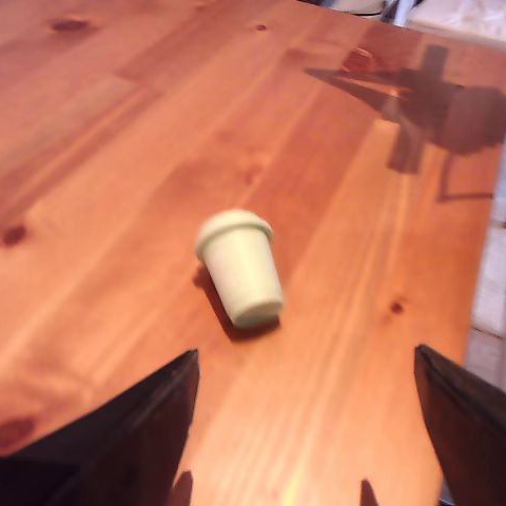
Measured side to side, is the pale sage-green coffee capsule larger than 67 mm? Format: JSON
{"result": false}
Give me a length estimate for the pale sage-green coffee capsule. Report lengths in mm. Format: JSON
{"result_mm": 53}
